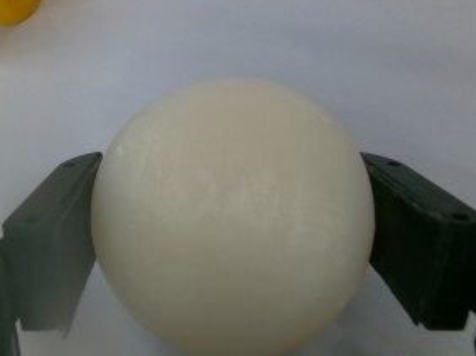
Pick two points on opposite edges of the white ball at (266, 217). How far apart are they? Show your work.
True size ≈ 6.0 cm
Edge pixels: (93, 217), (372, 217)
Apparent size = 372 - 93 = 279 px
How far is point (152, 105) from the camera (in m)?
0.085
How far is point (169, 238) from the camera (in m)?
0.070
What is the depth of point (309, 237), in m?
0.070
